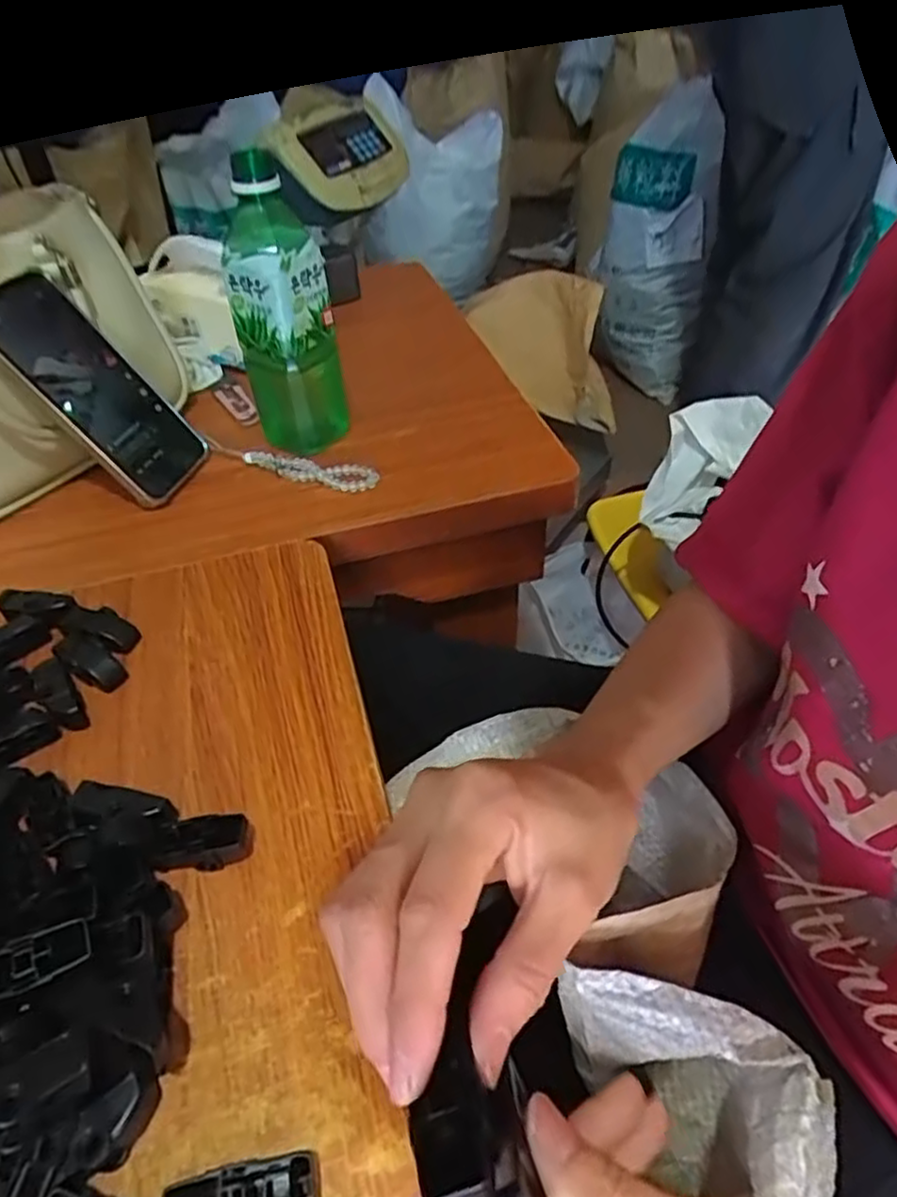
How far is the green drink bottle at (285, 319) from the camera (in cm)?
52.3
